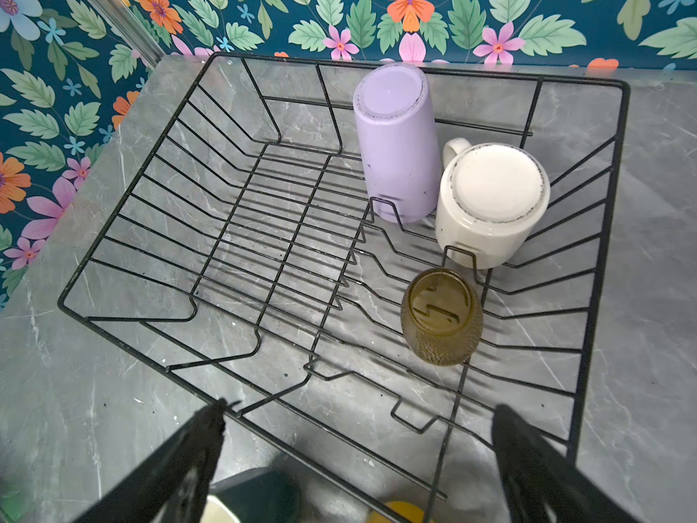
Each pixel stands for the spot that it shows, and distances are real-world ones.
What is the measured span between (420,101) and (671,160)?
0.988 feet

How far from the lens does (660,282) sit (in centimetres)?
27.1

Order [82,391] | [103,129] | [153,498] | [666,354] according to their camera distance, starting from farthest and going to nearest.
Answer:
[103,129] > [82,391] > [666,354] > [153,498]

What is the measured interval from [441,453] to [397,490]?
0.053 metres

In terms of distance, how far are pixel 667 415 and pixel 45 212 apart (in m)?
0.959

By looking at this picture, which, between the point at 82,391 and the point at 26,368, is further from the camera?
the point at 26,368

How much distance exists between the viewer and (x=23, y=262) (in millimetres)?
580

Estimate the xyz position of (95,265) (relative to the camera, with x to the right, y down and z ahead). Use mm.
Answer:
(-412, 6, 483)

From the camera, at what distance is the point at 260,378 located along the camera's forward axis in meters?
0.347

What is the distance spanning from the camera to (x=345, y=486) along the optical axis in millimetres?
188

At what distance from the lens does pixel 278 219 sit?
0.402 m

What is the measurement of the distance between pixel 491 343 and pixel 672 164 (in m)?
0.264

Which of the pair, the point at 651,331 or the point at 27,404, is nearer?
the point at 651,331

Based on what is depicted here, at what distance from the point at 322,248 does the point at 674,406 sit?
35.6cm

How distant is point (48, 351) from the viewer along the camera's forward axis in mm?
450

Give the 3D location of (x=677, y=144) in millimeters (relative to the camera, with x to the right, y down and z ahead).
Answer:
(353, -119, 304)

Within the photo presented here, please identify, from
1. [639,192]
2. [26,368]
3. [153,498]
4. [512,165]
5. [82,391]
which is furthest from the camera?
[26,368]

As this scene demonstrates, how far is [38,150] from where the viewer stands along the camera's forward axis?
1.831 ft

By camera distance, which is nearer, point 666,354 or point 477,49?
point 666,354

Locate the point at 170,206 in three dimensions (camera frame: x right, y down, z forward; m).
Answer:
(-0.290, -0.085, 0.480)

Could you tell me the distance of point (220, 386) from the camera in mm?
358

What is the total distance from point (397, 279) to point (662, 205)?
0.901 ft

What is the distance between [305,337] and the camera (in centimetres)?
34.7
